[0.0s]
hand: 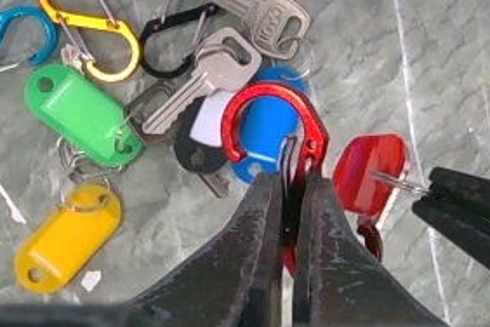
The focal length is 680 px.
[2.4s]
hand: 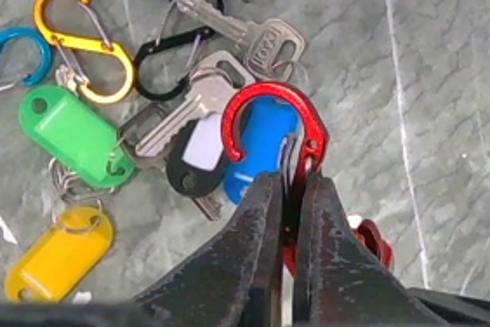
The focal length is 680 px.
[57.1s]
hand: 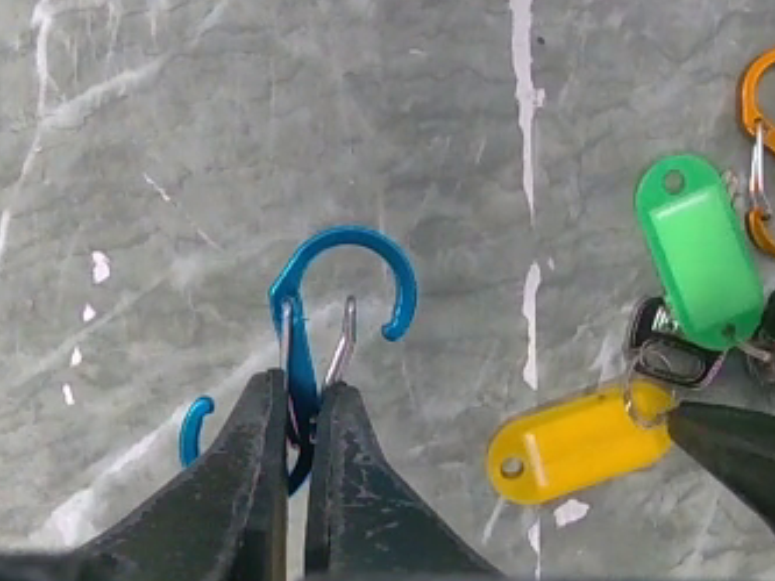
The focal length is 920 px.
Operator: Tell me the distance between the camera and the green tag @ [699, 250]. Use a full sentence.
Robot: Measured from the camera, the green tag @ [699, 250] is 216 millimeters away.
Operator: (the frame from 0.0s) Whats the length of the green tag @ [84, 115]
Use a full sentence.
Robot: The estimated length of the green tag @ [84, 115] is 50 millimeters.
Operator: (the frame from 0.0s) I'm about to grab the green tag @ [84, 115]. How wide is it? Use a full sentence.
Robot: From the image, the width of the green tag @ [84, 115] is estimated at 24 millimeters.
